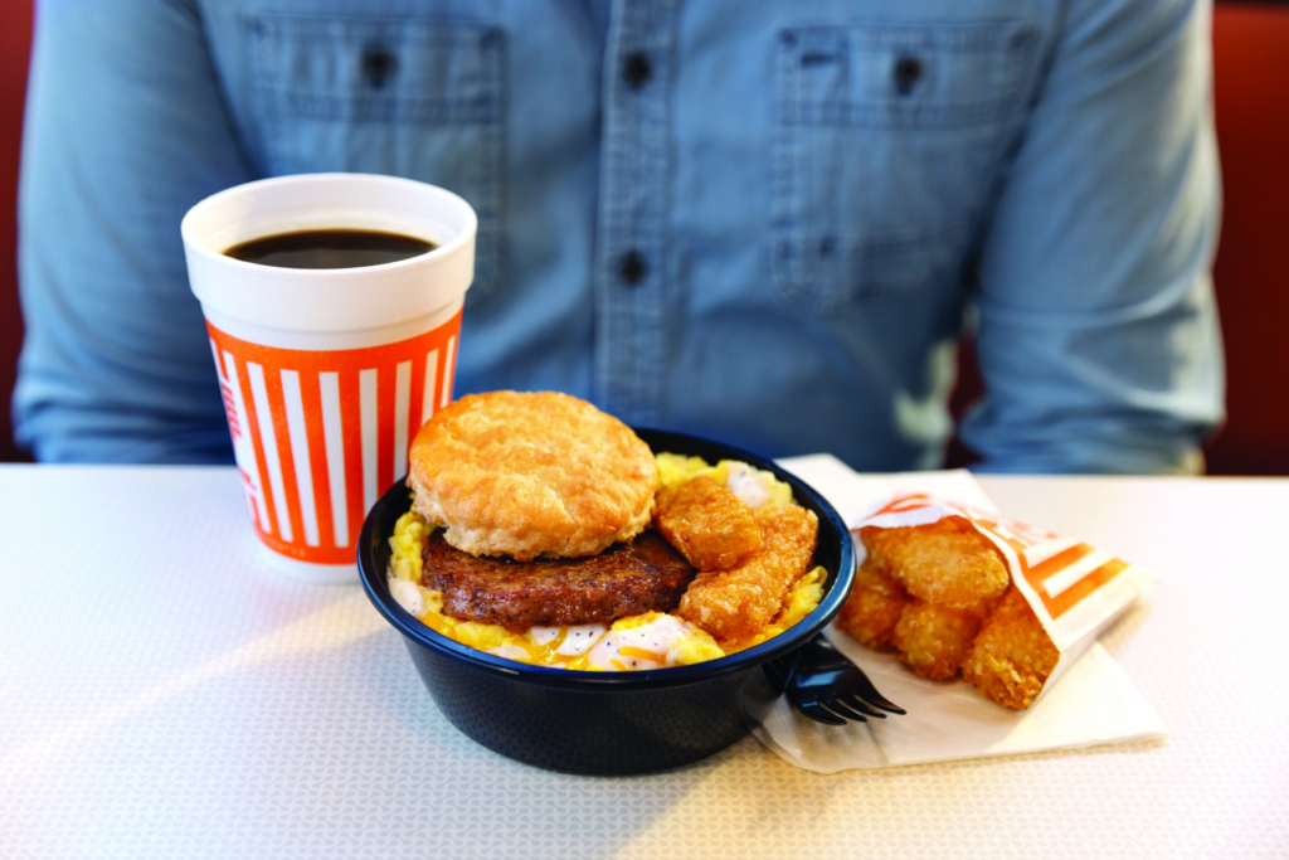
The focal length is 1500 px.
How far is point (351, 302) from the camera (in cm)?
54.3
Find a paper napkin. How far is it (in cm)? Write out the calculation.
Pixel: (951, 703)
Edge pixels: (784, 467), (1159, 738)
Span in pixels = sqrt((1159 - 784)^2 + (738 - 467)^2) = 463 px
True span ≈ 16.8 cm
Distance = focal length * true span / span in pixels = 1500 * 16.8 / 463 = 54.4 cm
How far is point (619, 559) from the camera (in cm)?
52.7
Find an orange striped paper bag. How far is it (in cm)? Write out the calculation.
Pixel: (1037, 571)
Edge pixels: (894, 500), (1123, 611)
Span in pixels = sqrt((1123 - 894)^2 + (611 - 500)^2) = 254 px
True span ≈ 10.0 cm
Distance = focal length * true span / span in pixels = 1500 * 10.0 / 254 = 59.1 cm
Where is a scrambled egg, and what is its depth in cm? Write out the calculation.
Pixel: (624, 632)
Edge pixels: (399, 605), (825, 574)
Span in pixels = sqrt((825 - 399)^2 + (605 - 574)^2) = 427 px
True span ≈ 14.3 cm
Distance = focal length * true span / span in pixels = 1500 * 14.3 / 427 = 50.2 cm
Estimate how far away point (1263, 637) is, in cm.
60.0
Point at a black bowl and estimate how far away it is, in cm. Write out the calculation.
Pixel: (606, 700)
Edge pixels: (424, 681), (835, 615)
Span in pixels = sqrt((835 - 424)^2 + (681 - 615)^2) = 416 px
True span ≈ 13.9 cm
Distance = focal length * true span / span in pixels = 1500 * 13.9 / 416 = 50.1 cm
